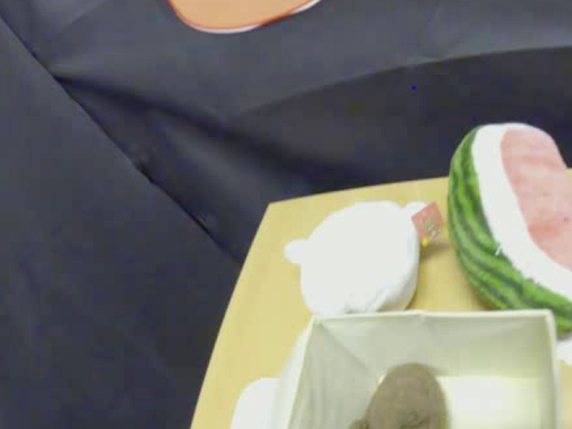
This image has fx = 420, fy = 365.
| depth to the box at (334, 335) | 0.34 m |
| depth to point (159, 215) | 0.95 m |
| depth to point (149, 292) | 0.92 m |
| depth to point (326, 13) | 0.60 m |
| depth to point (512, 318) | 0.25 m |
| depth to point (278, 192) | 0.88 m |
